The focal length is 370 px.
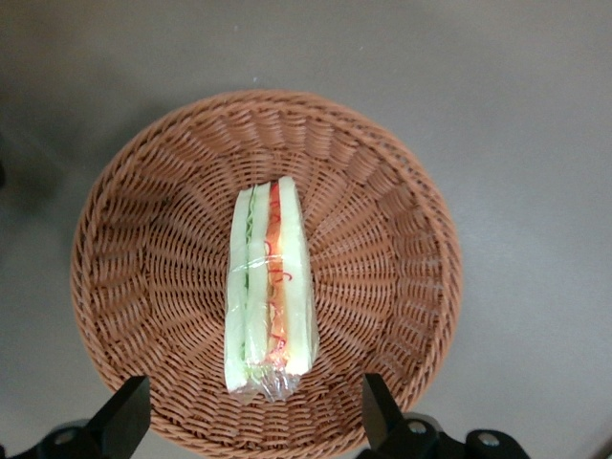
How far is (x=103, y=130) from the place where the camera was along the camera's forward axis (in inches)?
12.14

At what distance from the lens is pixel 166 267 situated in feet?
1.03

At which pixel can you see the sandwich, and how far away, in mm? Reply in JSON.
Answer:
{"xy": [272, 287], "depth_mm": 229}

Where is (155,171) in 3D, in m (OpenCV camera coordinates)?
(-0.116, -0.047, 0.280)

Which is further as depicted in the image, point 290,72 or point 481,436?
point 290,72

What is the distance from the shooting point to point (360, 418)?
298 mm

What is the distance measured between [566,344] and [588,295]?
0.163ft

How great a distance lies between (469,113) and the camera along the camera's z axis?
0.31 m

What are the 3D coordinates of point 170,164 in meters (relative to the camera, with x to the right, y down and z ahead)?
(-0.106, -0.053, 0.284)

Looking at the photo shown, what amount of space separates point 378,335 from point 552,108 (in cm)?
24.4

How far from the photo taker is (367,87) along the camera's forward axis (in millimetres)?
307

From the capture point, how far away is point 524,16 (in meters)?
0.30

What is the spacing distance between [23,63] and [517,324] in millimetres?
481

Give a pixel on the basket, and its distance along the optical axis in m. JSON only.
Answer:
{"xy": [382, 191], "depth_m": 0.295}

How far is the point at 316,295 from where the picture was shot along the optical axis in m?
0.32

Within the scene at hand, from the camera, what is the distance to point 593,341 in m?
0.34

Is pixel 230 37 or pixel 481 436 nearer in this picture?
pixel 481 436

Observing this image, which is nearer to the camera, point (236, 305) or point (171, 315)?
point (236, 305)

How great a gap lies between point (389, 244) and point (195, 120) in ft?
0.60
